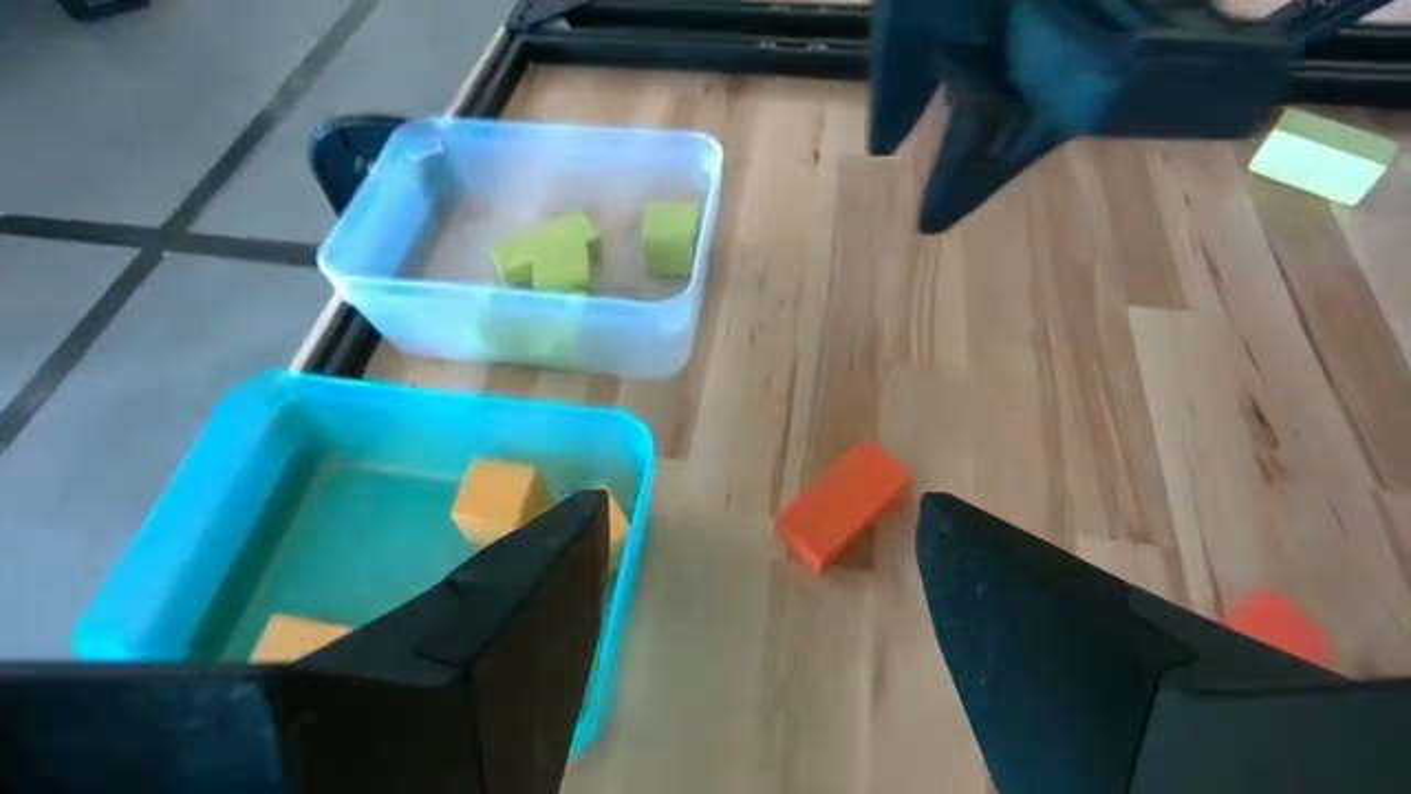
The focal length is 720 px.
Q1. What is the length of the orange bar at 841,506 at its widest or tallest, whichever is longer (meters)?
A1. 0.062

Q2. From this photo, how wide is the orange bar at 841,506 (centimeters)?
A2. 3.1

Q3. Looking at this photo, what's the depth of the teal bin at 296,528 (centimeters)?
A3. 33.4

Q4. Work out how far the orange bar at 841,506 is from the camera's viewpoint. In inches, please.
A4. 12.4

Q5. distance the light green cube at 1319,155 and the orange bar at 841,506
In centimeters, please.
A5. 38.1

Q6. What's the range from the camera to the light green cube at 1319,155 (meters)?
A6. 0.425

